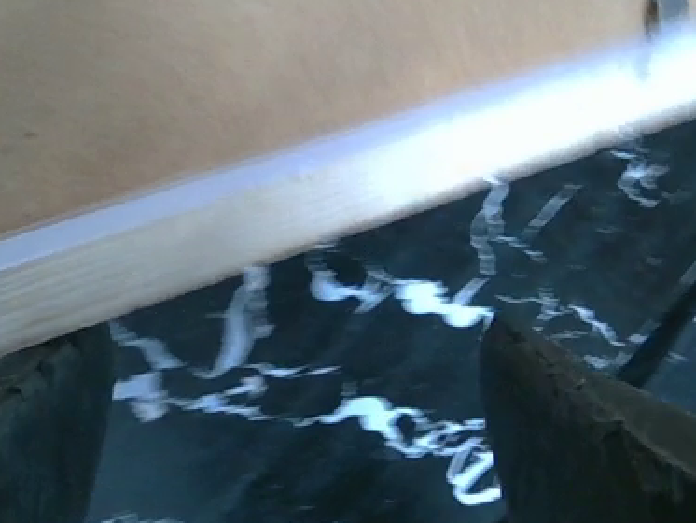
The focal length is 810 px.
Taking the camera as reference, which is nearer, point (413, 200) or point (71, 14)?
point (71, 14)

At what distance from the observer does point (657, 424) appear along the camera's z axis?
93 mm

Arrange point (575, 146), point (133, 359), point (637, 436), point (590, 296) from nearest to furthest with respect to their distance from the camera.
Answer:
point (637, 436)
point (133, 359)
point (575, 146)
point (590, 296)

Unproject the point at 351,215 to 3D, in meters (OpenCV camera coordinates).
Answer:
(0.001, -0.009, 0.157)

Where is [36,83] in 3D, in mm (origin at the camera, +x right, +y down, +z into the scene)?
(-44, -25, 111)

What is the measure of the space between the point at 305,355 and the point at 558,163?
73 mm

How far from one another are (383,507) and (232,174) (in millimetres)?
124

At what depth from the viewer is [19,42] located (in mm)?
107

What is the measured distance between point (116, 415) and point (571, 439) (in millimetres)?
96

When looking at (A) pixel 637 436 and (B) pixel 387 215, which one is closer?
(A) pixel 637 436

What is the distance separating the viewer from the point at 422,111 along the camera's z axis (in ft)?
0.510

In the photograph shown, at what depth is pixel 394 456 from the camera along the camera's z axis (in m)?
0.216

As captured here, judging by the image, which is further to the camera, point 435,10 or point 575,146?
point 575,146

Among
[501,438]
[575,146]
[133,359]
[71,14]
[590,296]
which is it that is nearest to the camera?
[71,14]

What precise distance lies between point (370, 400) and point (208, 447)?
0.042 m

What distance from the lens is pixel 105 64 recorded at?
11.5 cm

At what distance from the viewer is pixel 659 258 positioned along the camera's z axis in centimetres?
22.9

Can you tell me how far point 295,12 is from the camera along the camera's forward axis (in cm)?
12.8

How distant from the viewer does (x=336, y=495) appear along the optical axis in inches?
8.38

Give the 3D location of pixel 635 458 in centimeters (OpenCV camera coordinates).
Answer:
(2.9, 2.0, 8.3)

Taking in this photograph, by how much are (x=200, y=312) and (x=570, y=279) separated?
10.2 cm

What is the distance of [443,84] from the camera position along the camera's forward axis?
154mm
